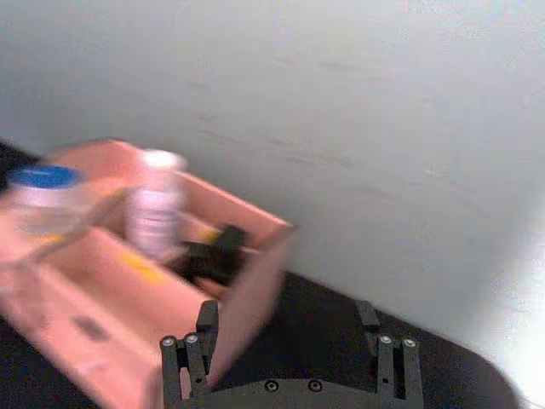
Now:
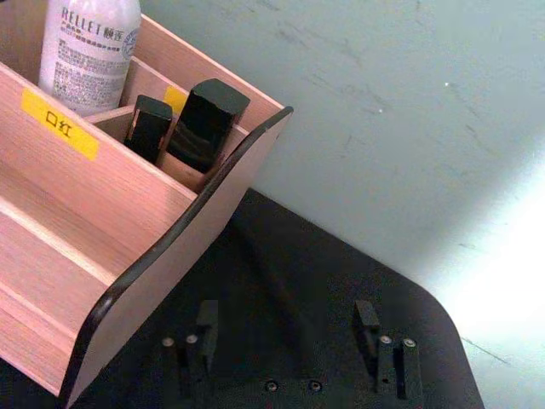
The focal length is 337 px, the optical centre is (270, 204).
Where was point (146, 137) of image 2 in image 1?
[190, 268]
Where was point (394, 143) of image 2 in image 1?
[405, 224]
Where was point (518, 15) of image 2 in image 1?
[470, 114]
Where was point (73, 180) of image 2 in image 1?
[154, 299]
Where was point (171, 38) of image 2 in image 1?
[211, 190]
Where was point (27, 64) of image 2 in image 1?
[131, 226]
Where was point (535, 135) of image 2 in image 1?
[533, 199]
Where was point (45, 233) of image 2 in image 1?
[132, 339]
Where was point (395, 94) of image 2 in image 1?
[392, 186]
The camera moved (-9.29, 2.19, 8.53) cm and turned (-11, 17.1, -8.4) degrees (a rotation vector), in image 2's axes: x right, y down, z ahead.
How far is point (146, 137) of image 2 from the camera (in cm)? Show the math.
Same point in image 1: (190, 268)
Lens distortion: small
With the camera's turn undone = (190, 268) rotated by (11, -17.1, 8.4) degrees = (69, 185)
Disparity in x = 69 - 146 = -77 px
Pixels from centre = 69 - 270 = -201 px
Depth = (focal length × move right - pixels from centre × move ahead) / disparity = (337 × (-9.29) - (-201) × 8.53) / (-77) = (-3130.73 - (-1714.53)) / (-77) = -1416.2 / (-77) = 18.4 cm
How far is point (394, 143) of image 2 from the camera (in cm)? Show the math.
Same point in image 1: (405, 224)
Lens distortion: small
With the camera's turn undone = (405, 224) rotated by (11, -17.1, 8.4) degrees = (299, 171)
Disparity in x = 299 - 394 = -95 px
Pixels from centre = 299 - 270 = 29 px
Depth = (focal length × move right - pixels from centre × move ahead) / disparity = (337 × (-9.29) - 29 × 8.53) / (-95) = (-3130.73 - 247.37) / (-95) = -3378.1 / (-95) = 35.6 cm
